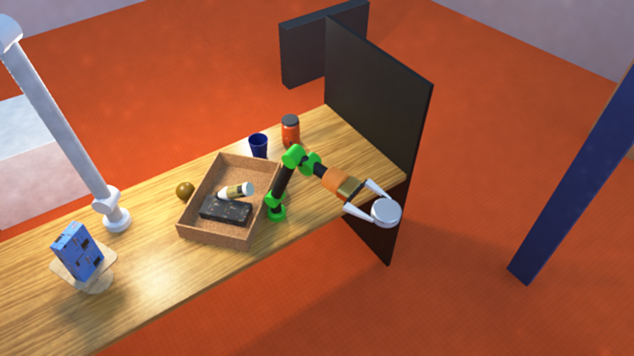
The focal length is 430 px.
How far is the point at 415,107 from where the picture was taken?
1.535 m

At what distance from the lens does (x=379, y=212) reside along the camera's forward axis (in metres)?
1.224

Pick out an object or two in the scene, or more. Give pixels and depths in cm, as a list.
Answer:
- bottle [235,191]: 152.7 cm
- can [385,212]: 122.4 cm
- ball [185,191]: 160.6 cm
- box [77,251]: 122.2 cm

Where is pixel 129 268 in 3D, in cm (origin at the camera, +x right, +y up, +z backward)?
(-62.9, -30.4, -145.5)

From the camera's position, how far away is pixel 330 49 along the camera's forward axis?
1.832 meters

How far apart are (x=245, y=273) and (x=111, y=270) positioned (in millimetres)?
868

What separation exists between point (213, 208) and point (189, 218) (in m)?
0.094

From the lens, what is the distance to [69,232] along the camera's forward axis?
1196 millimetres

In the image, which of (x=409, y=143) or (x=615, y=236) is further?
(x=615, y=236)

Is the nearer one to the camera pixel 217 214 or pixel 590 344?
pixel 217 214

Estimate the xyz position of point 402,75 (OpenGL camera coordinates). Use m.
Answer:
(0.301, 0.358, -1.522)

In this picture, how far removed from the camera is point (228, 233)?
5.091 feet

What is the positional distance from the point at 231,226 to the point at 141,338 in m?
0.859

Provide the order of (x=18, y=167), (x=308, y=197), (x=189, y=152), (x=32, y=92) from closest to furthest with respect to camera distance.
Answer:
(x=32, y=92) < (x=308, y=197) < (x=18, y=167) < (x=189, y=152)

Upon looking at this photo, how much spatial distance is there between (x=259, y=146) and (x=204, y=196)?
0.287 meters

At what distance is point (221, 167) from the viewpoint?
5.828 feet

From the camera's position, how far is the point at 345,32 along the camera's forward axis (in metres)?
1.693

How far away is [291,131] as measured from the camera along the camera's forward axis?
1788 mm
